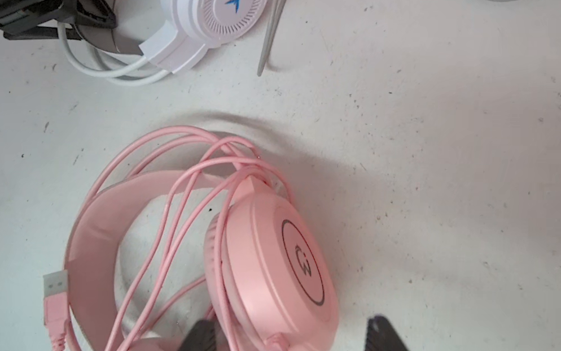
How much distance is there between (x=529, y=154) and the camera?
26.7 centimetres

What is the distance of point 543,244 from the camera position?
25.7 cm

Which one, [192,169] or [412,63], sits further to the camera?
[412,63]

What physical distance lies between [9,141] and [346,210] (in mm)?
357

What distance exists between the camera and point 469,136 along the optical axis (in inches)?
11.00

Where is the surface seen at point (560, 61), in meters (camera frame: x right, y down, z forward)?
(0.208, -0.079, 0.269)

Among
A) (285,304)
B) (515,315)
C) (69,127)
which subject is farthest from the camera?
(69,127)

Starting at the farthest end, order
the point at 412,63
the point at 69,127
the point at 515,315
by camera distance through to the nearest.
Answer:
1. the point at 69,127
2. the point at 412,63
3. the point at 515,315

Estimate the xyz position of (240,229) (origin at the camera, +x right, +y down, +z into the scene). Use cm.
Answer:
(-2.2, 2.7, 22.0)

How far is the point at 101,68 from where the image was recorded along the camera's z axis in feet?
1.22

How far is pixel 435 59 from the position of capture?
11.62 inches

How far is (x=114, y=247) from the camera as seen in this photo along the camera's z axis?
0.34 meters

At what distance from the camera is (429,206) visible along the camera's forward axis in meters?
0.28

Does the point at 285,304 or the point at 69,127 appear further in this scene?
the point at 69,127

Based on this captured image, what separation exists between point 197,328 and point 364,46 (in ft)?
0.90

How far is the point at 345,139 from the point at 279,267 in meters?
0.13

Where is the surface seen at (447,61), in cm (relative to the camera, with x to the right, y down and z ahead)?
(13.3, -8.6, 29.2)

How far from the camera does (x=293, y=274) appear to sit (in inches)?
8.54

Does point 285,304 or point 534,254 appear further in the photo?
point 534,254

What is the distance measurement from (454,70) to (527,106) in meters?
0.06

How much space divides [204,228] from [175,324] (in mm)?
71

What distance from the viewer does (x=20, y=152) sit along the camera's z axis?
15.68 inches

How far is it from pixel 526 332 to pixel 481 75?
16.7 centimetres
